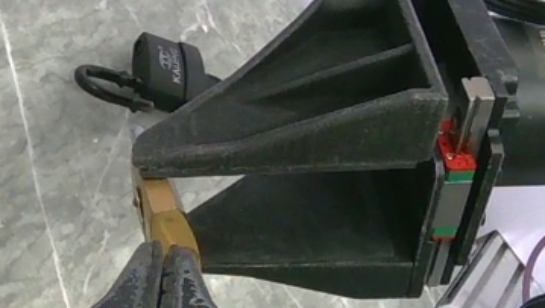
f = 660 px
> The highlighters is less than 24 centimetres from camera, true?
No highlighters in view
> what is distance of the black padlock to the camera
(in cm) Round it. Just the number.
46
